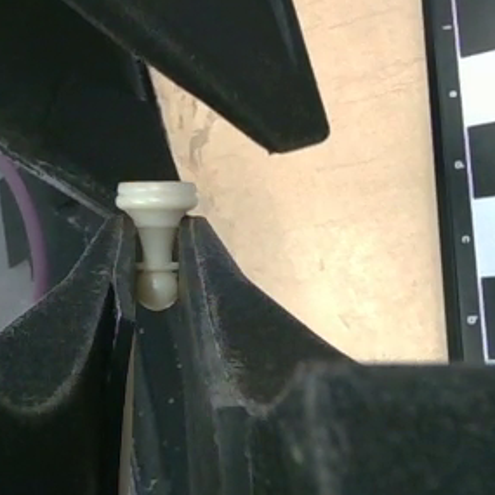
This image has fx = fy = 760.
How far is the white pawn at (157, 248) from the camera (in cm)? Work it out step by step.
Physical span ≈ 2.3 cm
Edge pixels: (157, 183), (157, 310)
Span in the image = 310 − 183 = 127 px
Distance = focal length × physical span / span in the image = 760 × 2.3 / 127 = 13.8 cm
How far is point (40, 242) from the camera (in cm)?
46.1
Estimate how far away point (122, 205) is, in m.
0.144
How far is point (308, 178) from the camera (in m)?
0.374
